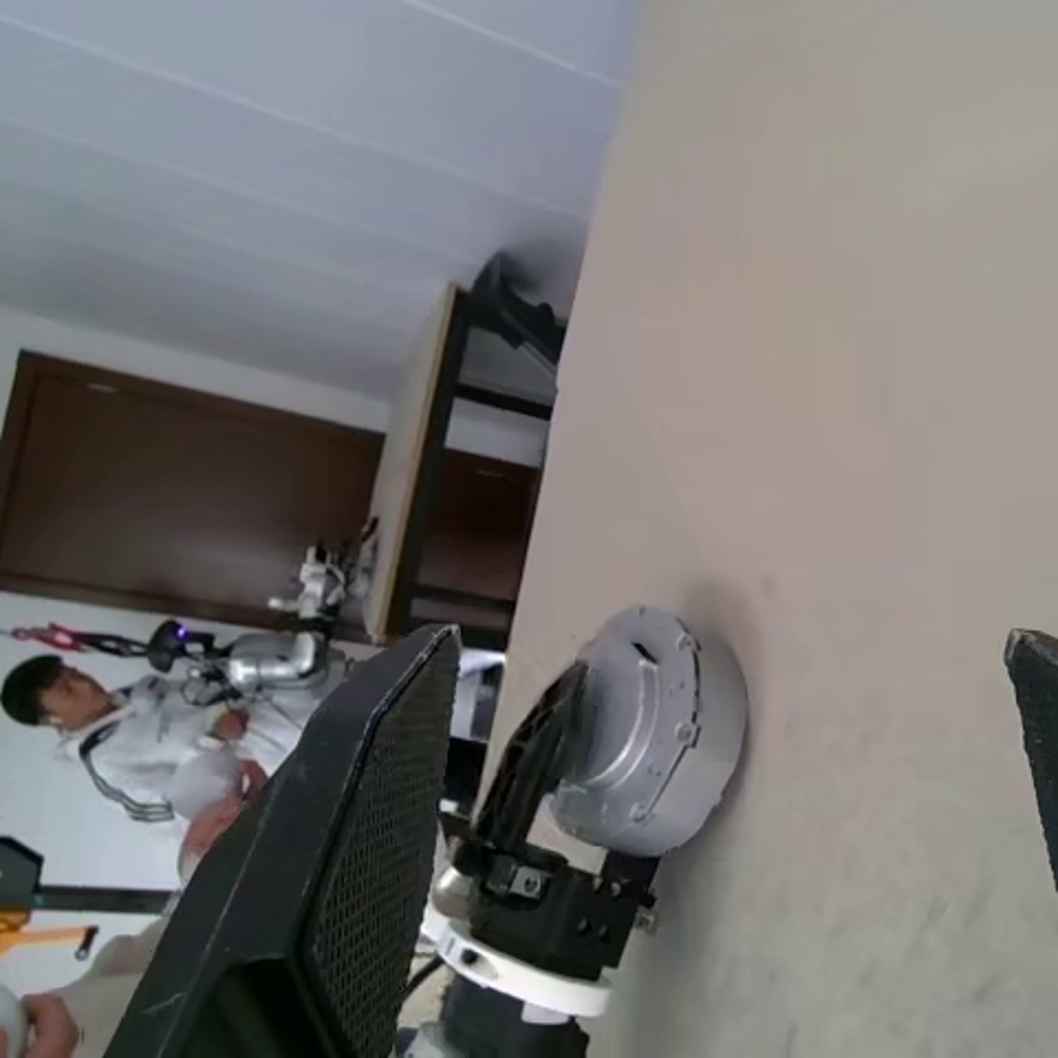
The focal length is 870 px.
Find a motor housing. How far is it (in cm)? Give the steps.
Pixel: (651, 726)
Opposite edges: (628, 853), (671, 614)
Span in the image = √((671 − 628)² + (853 − 614)²) = 243 px
True span ≈ 8.7 cm
Depth = focal length × true span / span in the image = 870 × 8.7 / 243 = 31.1 cm
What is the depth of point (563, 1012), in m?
0.291
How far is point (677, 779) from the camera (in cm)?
30.4
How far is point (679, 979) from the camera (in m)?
0.317
